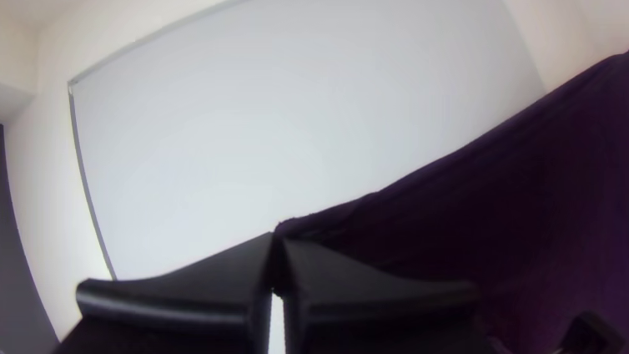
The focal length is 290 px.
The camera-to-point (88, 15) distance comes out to 823 mm.
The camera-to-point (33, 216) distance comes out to 802 mm.
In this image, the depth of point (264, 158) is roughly 835 mm.
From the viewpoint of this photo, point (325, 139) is 831 mm away.
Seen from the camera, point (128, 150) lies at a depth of 839 mm.
